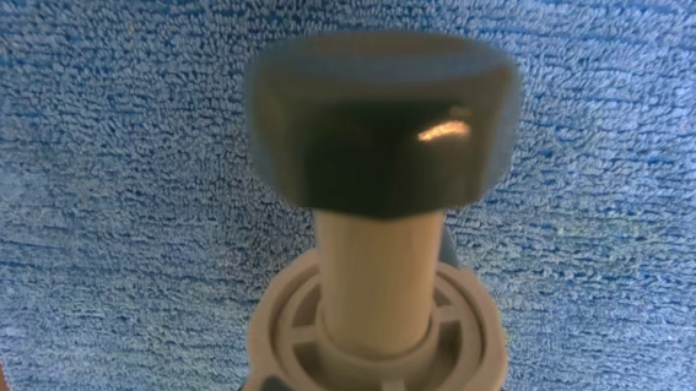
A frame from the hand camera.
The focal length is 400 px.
**Camera-to-point at x=567, y=189 range?**
4.5 inches

**Of the two, the point at x=302, y=383 and the point at x=168, y=88, which is closest to the camera?**
The point at x=302, y=383

**Estimate depth: the point at x=584, y=207.**
4.6 inches

**How far do you reckon the point at x=75, y=298 is from the point at x=584, y=207?**
7.2 inches

**How far off is the point at x=75, y=298 from whoever took this picture?**
6.1 inches

**Depth to the point at x=604, y=123, please.**
4.2 inches

**Less than 7.1 inches between the lens and the point at x=311, y=331? Reply YES or NO.**
YES

**What's the length of the vector from the point at x=311, y=331 to the point at x=302, y=383?**
0.4 inches

